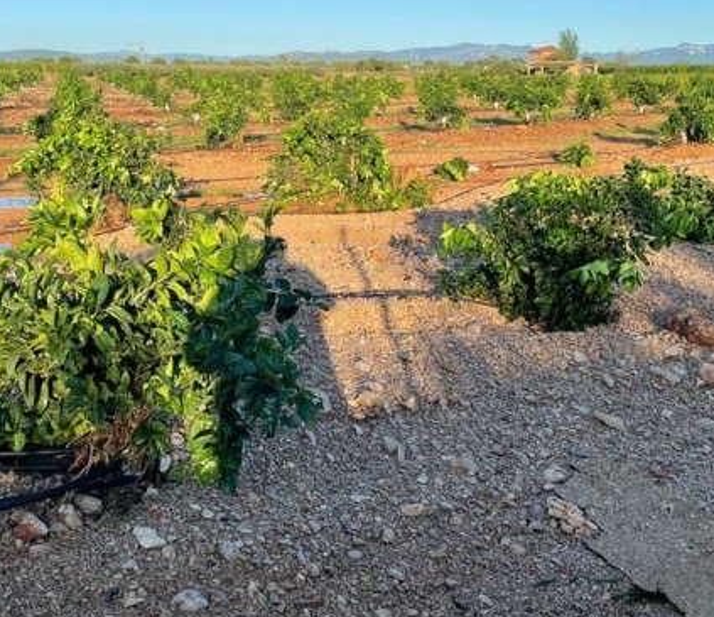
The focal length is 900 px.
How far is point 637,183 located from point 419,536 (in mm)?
4344

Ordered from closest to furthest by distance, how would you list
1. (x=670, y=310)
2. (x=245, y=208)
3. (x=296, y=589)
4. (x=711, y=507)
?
(x=296, y=589), (x=711, y=507), (x=670, y=310), (x=245, y=208)

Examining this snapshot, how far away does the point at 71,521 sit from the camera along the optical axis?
4.03 metres

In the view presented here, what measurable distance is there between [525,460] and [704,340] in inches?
93.1

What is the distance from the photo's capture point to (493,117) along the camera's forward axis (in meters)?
35.5

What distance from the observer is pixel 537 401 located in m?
5.95

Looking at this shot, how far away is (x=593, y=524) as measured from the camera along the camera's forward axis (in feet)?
15.4

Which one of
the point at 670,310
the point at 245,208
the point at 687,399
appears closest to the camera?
the point at 687,399

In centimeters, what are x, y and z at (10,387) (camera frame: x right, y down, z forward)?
(-168, 39, 425)

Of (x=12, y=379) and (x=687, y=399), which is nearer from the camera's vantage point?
(x=12, y=379)

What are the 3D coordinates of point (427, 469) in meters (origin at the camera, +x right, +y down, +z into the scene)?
(0.39, 0.89, 5.03)

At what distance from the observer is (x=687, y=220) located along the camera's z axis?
9.99 meters

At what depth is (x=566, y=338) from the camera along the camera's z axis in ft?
22.8

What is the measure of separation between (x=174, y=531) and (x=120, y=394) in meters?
0.68

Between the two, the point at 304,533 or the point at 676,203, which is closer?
the point at 304,533

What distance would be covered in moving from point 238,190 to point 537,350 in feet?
35.8

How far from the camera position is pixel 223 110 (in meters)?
22.8

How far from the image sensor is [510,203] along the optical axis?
7.31 metres

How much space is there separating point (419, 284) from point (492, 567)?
425cm

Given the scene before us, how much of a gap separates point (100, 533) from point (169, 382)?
2.56ft

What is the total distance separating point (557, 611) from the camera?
405 cm

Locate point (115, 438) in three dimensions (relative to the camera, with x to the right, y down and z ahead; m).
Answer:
(-1.14, 0.61, 4.18)
